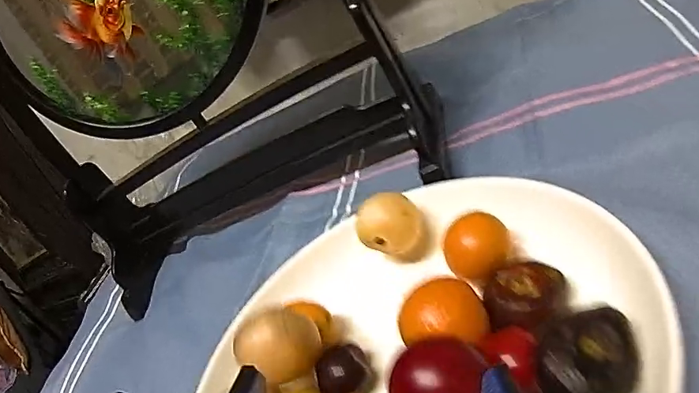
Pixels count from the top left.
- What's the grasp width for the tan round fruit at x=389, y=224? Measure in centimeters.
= 4.2
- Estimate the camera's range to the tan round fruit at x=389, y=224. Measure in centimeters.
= 28.0
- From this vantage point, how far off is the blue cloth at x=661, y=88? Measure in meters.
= 0.272
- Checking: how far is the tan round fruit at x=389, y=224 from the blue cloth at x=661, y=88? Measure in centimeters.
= 20.6
